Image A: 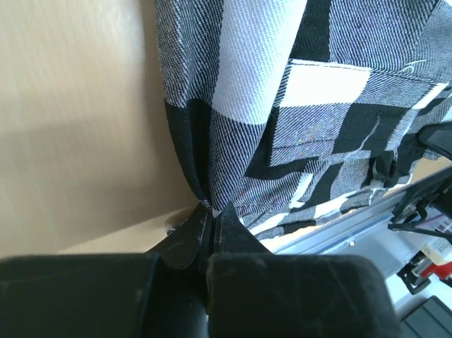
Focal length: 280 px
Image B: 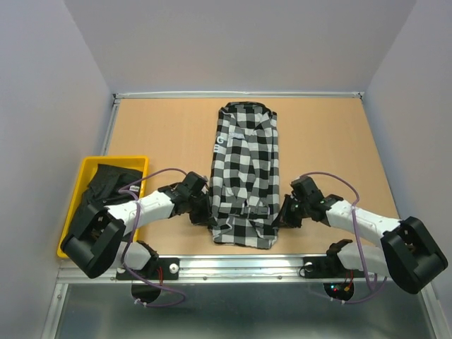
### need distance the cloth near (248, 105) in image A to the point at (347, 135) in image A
approx. 9.4cm

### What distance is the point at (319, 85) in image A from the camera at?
approx. 12.0cm

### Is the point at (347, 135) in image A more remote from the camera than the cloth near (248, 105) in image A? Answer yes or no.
yes

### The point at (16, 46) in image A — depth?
approx. 7.1cm

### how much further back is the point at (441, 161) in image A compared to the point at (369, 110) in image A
approx. 20.4cm

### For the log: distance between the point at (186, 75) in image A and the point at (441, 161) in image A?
approx. 39.9cm

